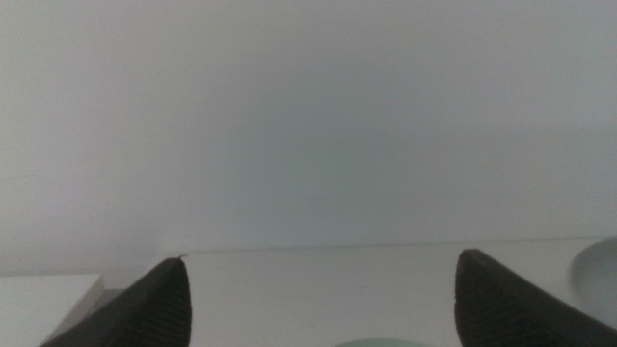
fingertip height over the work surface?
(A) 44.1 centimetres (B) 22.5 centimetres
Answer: (B) 22.5 centimetres
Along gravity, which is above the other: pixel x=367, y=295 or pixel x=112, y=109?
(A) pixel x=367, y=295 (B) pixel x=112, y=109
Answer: (B) pixel x=112, y=109
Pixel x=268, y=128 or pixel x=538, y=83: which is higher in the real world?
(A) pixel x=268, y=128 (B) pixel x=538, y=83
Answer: (B) pixel x=538, y=83
